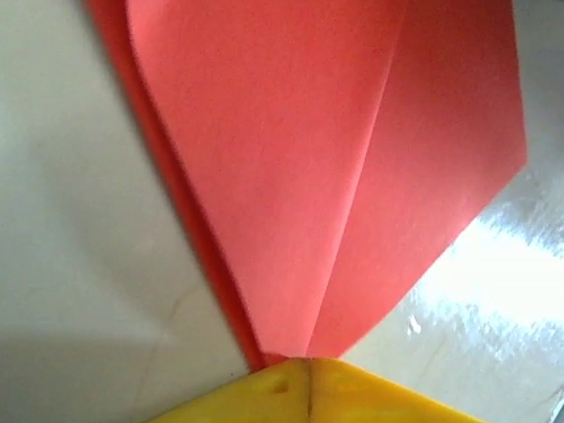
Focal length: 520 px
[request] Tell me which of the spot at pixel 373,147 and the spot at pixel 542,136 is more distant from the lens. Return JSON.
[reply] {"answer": "spot at pixel 542,136"}
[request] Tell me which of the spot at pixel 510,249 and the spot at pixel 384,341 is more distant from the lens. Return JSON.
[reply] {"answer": "spot at pixel 510,249"}
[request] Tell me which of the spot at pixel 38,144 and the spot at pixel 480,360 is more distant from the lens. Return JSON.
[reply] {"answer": "spot at pixel 480,360"}
